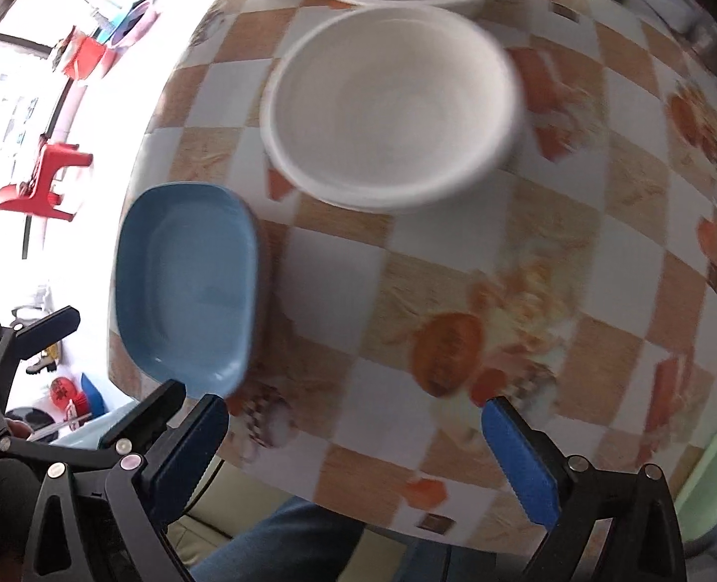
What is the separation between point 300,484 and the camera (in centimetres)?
21.1

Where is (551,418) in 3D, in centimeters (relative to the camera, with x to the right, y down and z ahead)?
(13.2, 8.4, 16.8)

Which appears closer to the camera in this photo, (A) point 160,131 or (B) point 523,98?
(B) point 523,98

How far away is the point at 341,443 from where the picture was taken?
20.1 cm

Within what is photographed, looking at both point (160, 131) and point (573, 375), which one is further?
point (160, 131)

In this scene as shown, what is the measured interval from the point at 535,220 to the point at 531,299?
0.160 ft

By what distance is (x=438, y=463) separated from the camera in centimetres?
18.6

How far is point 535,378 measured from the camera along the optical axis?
170mm

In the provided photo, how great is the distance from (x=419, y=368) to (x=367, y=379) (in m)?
0.034

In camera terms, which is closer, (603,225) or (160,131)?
(603,225)

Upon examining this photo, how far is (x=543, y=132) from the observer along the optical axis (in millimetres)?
160

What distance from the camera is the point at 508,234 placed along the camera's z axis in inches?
6.73

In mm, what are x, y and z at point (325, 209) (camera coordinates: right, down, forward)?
(-21, -53, 197)

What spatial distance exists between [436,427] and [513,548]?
0.153 m

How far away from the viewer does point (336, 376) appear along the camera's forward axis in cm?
20.1

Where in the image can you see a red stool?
(42, 178)

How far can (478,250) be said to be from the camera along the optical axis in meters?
0.176

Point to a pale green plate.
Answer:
[714, 466]

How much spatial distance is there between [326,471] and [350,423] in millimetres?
48
